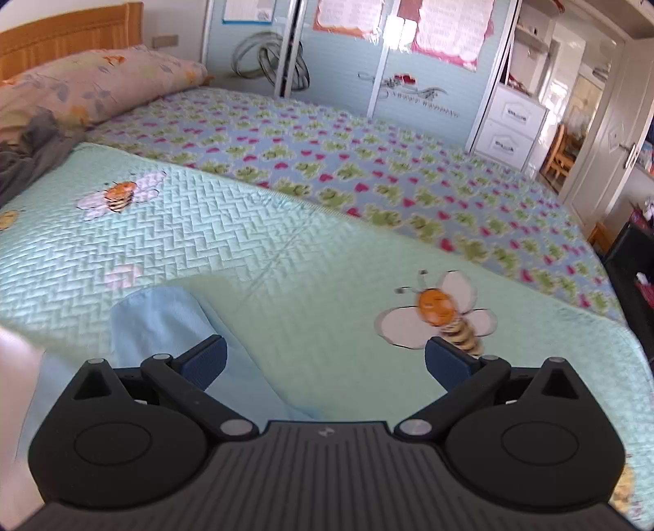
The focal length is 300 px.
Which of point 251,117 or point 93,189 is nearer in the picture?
point 93,189

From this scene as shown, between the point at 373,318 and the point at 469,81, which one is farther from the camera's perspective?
the point at 469,81

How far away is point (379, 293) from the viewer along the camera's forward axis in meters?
0.38

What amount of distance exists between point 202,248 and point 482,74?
192.0cm

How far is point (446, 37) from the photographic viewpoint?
4.444ft

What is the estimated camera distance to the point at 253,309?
12.83 inches

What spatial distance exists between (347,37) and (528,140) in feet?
4.43

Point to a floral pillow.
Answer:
[94,78]

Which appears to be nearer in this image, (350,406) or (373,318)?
(350,406)

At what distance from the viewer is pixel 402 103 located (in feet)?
5.67

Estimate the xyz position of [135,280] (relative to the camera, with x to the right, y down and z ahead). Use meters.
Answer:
(-0.236, 0.015, 0.320)

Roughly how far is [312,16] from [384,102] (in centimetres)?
78.5

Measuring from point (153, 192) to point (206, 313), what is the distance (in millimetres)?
292

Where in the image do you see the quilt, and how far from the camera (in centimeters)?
(310, 286), 36.6 centimeters

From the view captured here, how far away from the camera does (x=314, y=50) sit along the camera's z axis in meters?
1.66

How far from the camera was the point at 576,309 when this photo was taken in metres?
0.42

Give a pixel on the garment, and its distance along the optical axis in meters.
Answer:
(171,327), 0.284 meters

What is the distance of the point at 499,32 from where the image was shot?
1203mm

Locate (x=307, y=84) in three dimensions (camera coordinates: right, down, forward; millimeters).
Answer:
(-143, -1262, 1833)

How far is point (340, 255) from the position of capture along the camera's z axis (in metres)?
0.42

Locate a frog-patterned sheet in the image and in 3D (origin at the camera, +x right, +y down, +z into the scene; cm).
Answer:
[368,171], at (8.9, -21.7, 66.0)
